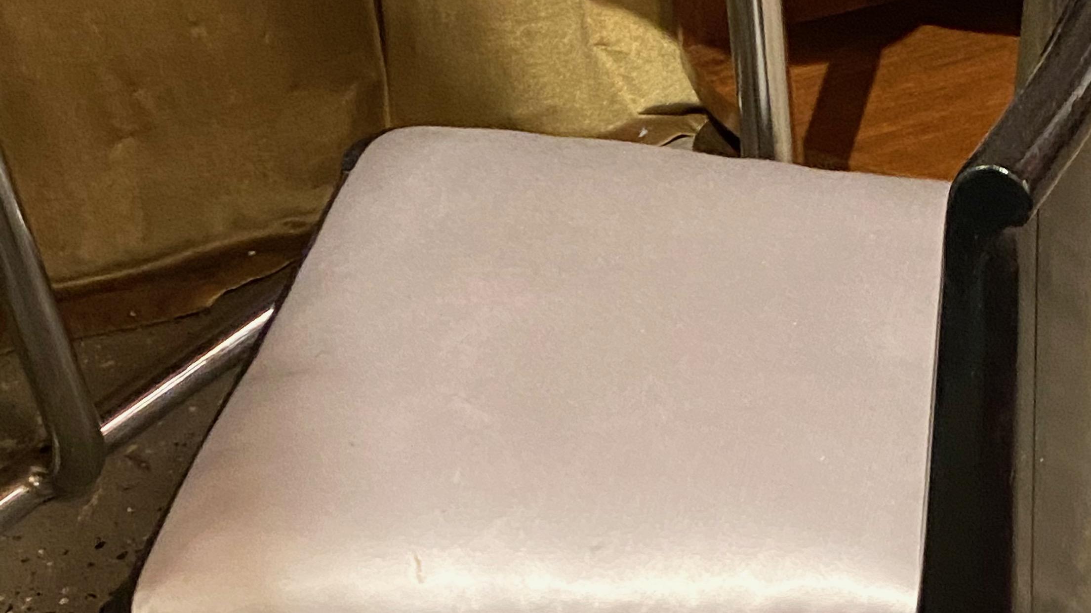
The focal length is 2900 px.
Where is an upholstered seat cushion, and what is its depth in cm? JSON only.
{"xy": [571, 403], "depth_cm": 144.8}
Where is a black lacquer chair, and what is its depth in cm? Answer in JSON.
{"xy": [662, 582], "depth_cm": 136.6}
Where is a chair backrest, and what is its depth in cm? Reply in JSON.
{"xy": [1041, 448], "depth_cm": 128.2}
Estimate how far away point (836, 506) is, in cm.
138.0
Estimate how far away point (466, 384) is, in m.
1.47
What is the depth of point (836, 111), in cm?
252.6
